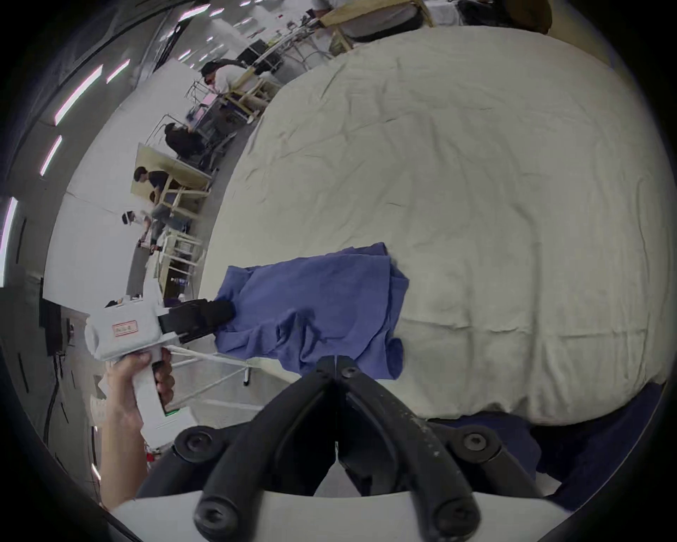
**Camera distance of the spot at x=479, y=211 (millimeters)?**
188 mm.

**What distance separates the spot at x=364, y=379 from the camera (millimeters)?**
80 mm.

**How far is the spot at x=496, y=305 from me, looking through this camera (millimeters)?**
161 mm.

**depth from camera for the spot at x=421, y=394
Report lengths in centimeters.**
18.2 cm.

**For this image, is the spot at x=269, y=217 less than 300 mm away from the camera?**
No.

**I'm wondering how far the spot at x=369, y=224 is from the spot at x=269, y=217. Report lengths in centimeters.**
23.6 cm.

